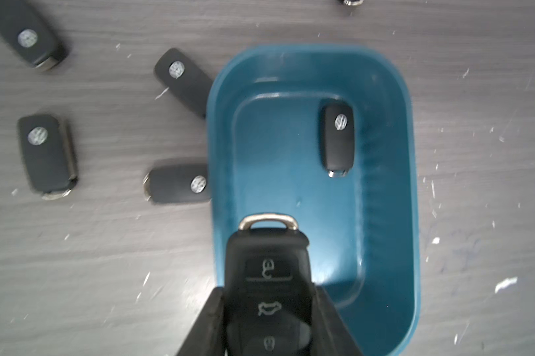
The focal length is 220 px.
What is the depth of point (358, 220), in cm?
24.0
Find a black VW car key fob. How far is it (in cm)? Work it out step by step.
Position in the image: (189, 82)
Edges: (174, 95), (200, 68)
Apparent size = √((200 − 174)² + (95 − 68)²) = 37 px
Physical size ≈ 3.4 cm
Distance = focal length × physical size / apparent size = 220 × 3.4 / 37 = 20.2 cm
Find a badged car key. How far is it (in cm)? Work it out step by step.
Position in the image: (336, 114)
Edges: (321, 139), (354, 139)
Apparent size = 354 − 321 = 33 px
Physical size ≈ 3.3 cm
Distance = focal length × physical size / apparent size = 220 × 3.3 / 33 = 22.0 cm
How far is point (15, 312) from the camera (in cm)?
20.1
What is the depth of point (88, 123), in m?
0.210
